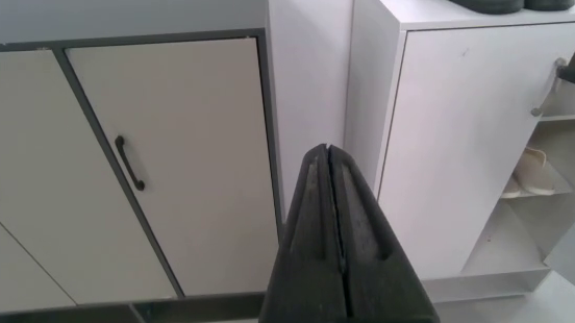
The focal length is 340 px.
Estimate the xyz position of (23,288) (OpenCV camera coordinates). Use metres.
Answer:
(-0.578, 0.278, 0.750)

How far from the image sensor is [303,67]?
29.34 inches

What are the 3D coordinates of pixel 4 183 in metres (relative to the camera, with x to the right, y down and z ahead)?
(-0.454, 0.036, 0.556)

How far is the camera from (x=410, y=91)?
48.6 cm

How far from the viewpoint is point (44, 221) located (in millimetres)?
614

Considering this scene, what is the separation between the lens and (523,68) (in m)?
0.466

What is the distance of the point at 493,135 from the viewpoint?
546 mm

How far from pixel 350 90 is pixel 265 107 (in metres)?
0.320

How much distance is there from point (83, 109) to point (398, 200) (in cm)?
53.8

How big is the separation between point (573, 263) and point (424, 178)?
50.0cm

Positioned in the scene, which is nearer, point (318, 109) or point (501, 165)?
point (501, 165)

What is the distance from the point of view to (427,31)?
43.3 centimetres

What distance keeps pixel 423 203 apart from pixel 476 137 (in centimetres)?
16.6

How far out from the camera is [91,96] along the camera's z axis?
0.463m

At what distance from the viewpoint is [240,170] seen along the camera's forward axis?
22.00 inches

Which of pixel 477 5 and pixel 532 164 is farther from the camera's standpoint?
pixel 532 164

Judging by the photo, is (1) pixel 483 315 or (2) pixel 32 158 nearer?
(2) pixel 32 158

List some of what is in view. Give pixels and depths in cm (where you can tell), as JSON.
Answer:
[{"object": "metal handle", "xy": [552, 85]}, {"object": "dark cabinet", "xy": [155, 134], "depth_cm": 50.2}]
